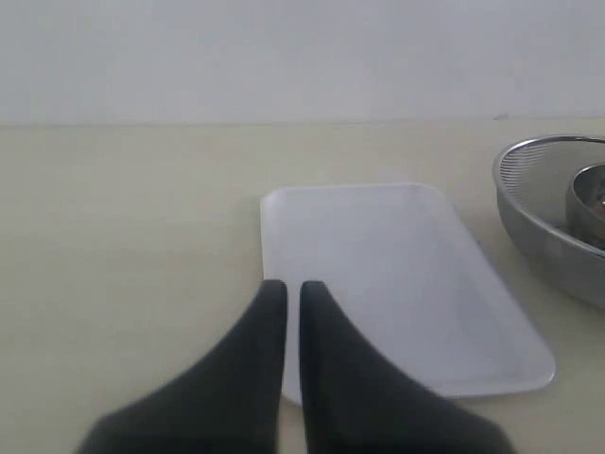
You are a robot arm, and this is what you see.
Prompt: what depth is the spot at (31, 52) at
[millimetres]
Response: 598 millimetres

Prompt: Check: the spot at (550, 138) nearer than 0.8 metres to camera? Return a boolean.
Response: true

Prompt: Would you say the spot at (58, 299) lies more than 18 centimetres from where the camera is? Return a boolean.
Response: true

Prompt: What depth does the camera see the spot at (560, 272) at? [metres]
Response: 0.354 metres

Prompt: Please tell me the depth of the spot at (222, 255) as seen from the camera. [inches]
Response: 16.7 inches

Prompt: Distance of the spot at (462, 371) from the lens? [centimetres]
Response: 32.3 centimetres

